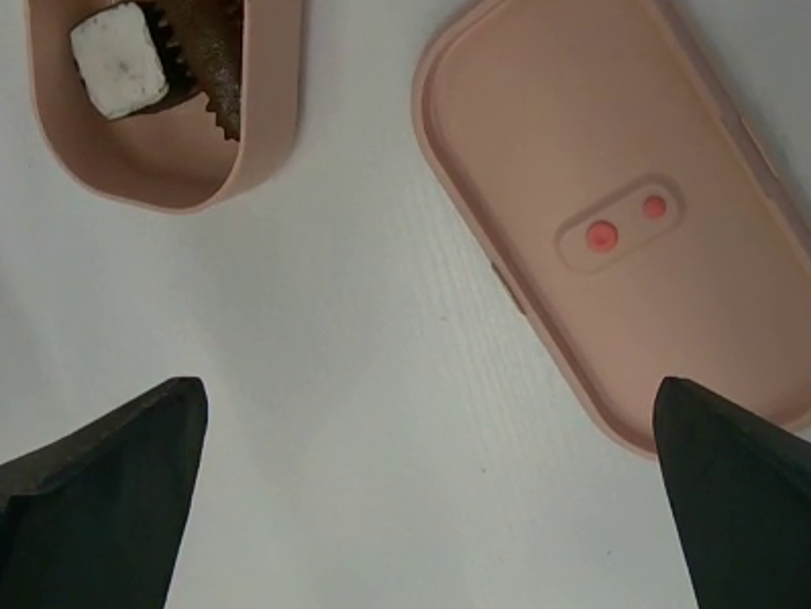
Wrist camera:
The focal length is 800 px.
- In which direction, right or left, would the lid travel across the frame if it were taken away from the middle?
- right
- Pulling the lid to centre it in the picture: is the leading edge its left or right side?
- left
